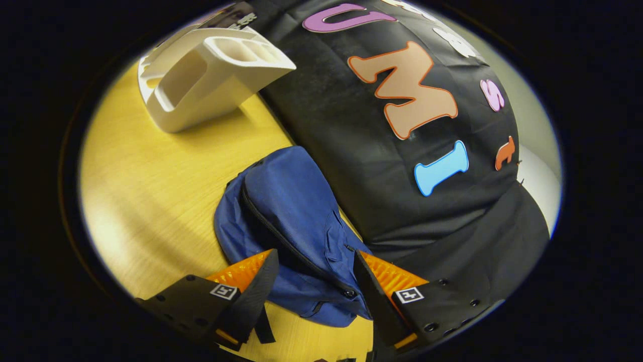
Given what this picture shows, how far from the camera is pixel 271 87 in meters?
0.47

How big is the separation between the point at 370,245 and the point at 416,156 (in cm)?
52.5

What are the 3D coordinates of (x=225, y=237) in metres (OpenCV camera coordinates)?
(-0.105, 0.063, 0.143)

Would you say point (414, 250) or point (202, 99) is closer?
point (202, 99)

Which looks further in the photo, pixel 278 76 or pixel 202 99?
pixel 278 76

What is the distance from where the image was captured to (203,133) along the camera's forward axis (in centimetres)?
19.1

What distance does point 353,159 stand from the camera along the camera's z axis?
0.55m

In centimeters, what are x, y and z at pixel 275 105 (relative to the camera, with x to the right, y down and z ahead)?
(-17.7, -33.8, 51.5)

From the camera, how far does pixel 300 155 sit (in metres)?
0.28

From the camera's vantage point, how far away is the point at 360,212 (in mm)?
661

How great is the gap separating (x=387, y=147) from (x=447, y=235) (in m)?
0.69

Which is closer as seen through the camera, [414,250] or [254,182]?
[254,182]

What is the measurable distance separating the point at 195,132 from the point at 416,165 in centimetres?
64.3

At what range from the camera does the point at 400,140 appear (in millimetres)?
486

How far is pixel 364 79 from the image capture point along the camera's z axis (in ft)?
1.27

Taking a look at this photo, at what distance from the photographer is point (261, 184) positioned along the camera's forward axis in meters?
0.17

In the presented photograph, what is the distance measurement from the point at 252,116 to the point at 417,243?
95.8 centimetres
